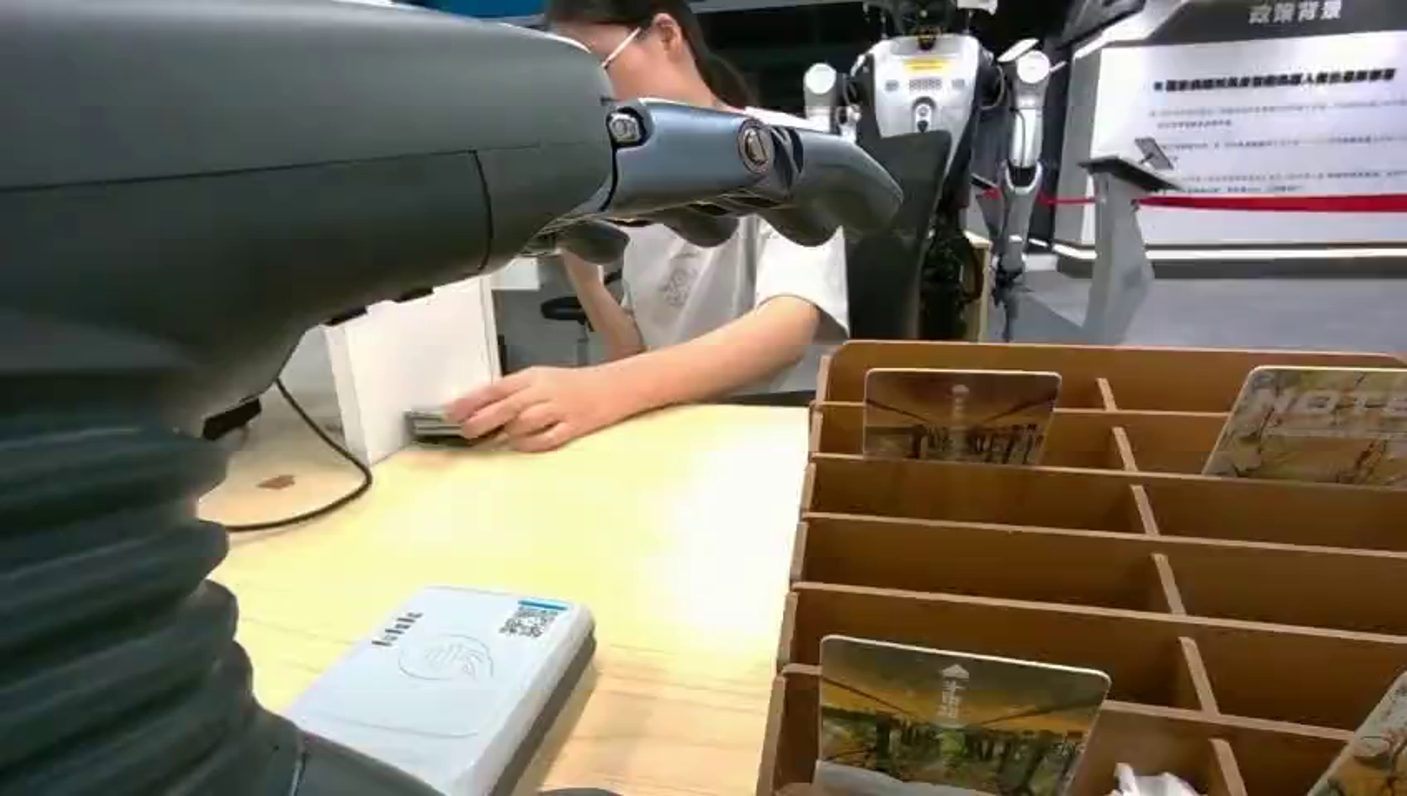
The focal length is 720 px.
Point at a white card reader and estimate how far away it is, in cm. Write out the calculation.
Location: (447, 670)
Edge pixels: (370, 634), (572, 726)
Span in pixels = sqrt((572 - 370)^2 + (726 - 634)^2) = 222 px
Physical span: about 8.2 cm
Depth = focal length * physical span / span in pixels = 720 * 8.2 / 222 = 26.6 cm
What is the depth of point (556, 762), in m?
0.241
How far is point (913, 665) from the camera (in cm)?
13.4
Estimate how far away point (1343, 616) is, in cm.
17.6
